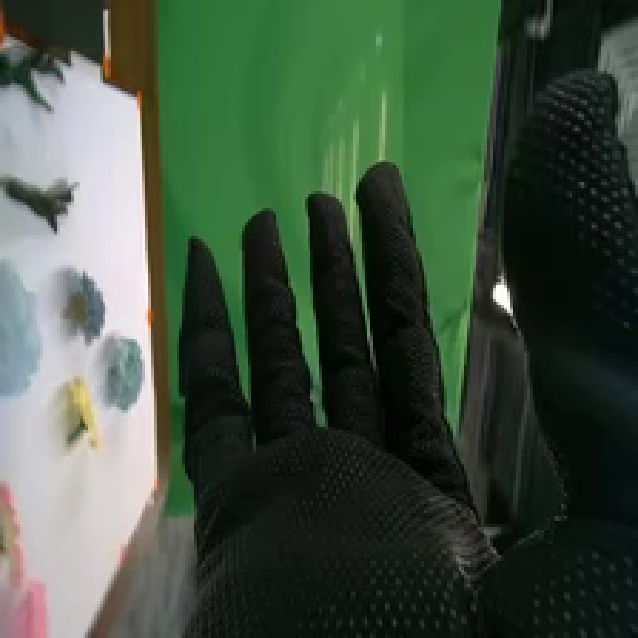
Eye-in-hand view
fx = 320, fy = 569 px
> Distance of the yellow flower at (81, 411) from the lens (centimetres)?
Approx. 29 cm.
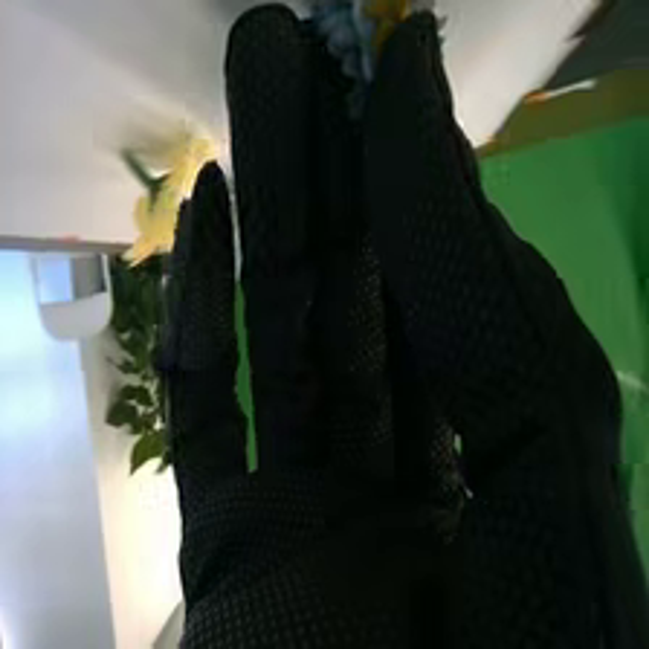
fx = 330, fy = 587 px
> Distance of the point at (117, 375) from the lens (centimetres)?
Approx. 268 cm.
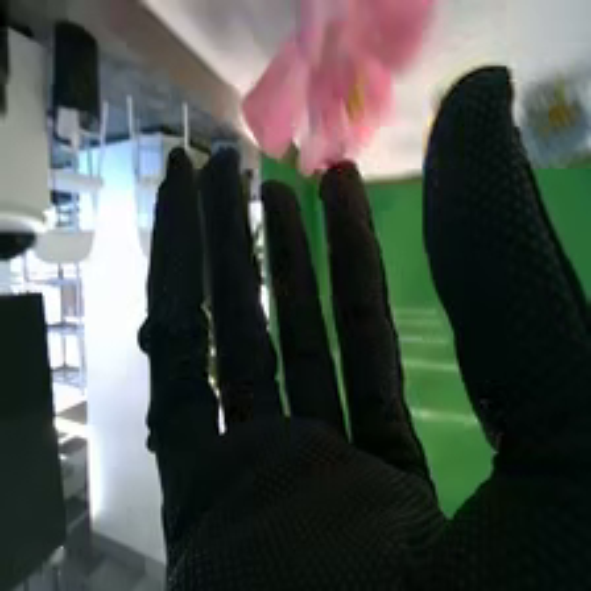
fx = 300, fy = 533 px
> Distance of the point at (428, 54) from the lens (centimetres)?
Approx. 16 cm.
